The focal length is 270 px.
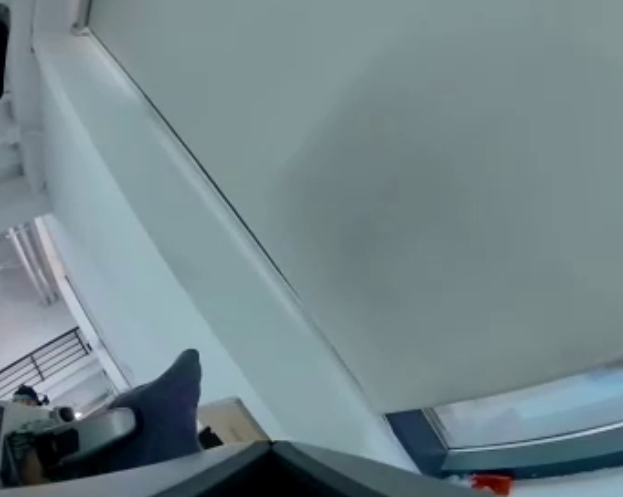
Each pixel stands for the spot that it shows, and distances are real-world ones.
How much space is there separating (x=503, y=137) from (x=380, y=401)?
1.923 feet

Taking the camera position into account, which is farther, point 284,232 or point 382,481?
point 284,232

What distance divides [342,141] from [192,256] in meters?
0.404

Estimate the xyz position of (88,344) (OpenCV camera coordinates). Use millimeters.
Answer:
(-5456, 2143, 5159)

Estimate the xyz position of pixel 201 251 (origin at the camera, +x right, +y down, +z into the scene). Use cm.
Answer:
(-26.0, 0.1, 62.8)

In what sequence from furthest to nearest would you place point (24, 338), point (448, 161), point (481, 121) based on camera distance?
point (24, 338), point (448, 161), point (481, 121)

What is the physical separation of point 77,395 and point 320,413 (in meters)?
7.411

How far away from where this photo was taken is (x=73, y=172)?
2.731 ft

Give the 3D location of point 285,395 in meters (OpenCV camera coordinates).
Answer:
(-0.051, 0.319, 0.541)

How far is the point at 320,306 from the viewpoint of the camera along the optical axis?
635 mm

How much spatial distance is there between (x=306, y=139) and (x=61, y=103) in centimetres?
87.6

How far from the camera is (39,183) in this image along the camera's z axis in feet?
4.636

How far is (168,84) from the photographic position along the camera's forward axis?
0.722 meters

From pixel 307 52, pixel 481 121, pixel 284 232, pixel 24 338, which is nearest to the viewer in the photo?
pixel 481 121

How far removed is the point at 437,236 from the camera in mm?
435

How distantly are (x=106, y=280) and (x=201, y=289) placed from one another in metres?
0.821

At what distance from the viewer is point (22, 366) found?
4.031 metres

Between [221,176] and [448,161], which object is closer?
[448,161]

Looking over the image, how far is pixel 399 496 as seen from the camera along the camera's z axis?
0.056m

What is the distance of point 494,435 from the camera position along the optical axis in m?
0.634

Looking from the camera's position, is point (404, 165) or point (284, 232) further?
point (284, 232)

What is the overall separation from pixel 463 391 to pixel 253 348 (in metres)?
0.445

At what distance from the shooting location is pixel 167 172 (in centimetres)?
70.4
